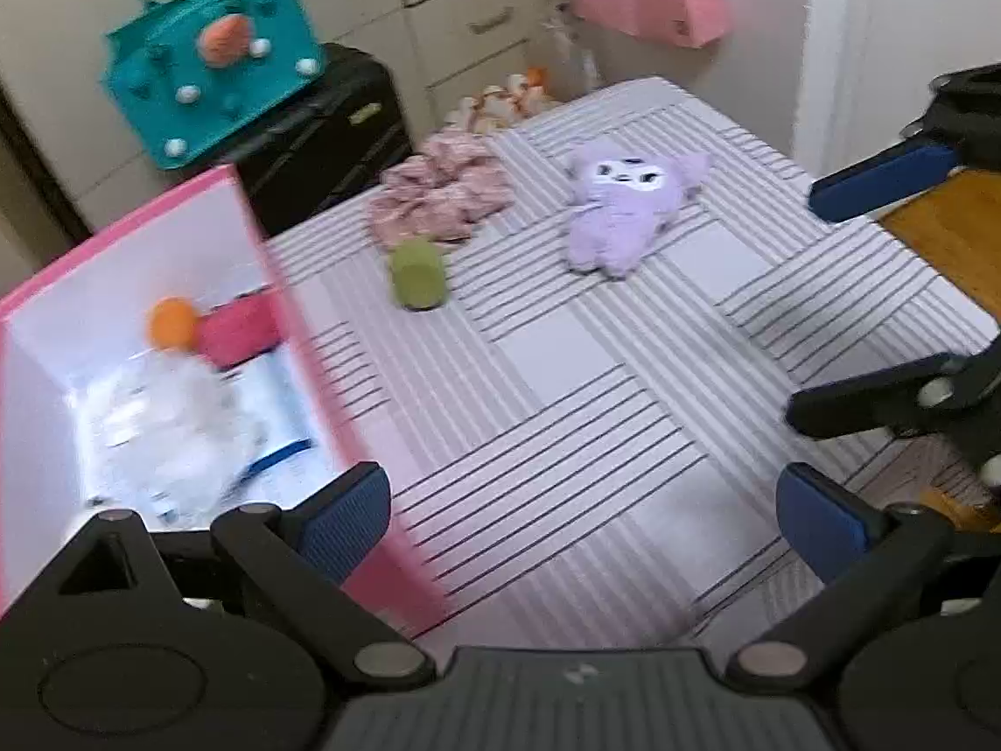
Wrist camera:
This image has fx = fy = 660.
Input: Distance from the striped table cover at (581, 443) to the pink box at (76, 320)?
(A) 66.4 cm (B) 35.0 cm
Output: (B) 35.0 cm
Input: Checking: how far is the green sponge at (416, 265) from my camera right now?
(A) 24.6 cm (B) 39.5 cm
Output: (B) 39.5 cm
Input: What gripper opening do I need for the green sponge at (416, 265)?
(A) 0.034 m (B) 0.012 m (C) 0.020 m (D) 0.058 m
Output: (A) 0.034 m
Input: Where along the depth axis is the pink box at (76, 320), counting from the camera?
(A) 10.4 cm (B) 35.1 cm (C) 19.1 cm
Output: (B) 35.1 cm
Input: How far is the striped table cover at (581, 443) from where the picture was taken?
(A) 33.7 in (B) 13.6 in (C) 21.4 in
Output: (B) 13.6 in
